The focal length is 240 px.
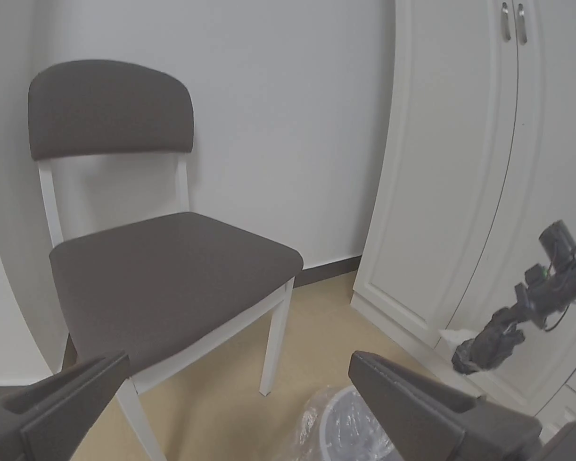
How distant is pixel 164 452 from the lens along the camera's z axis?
0.38 metres

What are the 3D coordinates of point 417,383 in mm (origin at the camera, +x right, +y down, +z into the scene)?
(41, 45, 64)

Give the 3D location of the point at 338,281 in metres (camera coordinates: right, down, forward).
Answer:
(0.264, 0.259, 1.250)

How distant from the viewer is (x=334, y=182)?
1036mm

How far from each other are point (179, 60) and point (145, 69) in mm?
150

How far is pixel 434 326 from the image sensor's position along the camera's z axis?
0.73 m

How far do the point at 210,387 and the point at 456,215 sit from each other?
84.9 cm

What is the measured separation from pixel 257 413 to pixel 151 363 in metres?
0.48

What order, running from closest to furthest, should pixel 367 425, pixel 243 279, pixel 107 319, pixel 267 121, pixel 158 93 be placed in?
pixel 107 319 → pixel 243 279 → pixel 367 425 → pixel 158 93 → pixel 267 121

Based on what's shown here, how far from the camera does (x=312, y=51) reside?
2.470 feet

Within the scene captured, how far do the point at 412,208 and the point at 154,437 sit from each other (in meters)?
0.88

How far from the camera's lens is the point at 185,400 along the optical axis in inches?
20.56

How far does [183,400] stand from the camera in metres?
0.52

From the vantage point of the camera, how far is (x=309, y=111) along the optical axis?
837mm

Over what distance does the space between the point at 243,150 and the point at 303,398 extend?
2.530ft

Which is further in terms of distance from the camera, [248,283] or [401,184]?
[401,184]

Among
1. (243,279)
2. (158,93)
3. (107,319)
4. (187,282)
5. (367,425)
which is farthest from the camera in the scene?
(158,93)

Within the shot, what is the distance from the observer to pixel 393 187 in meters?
0.82

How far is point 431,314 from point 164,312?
807 mm

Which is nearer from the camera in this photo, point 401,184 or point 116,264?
point 116,264

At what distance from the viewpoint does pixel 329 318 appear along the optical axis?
969 mm

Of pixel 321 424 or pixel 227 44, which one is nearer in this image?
pixel 321 424

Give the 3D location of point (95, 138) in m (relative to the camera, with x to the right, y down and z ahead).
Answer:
(-0.376, -0.190, 0.373)
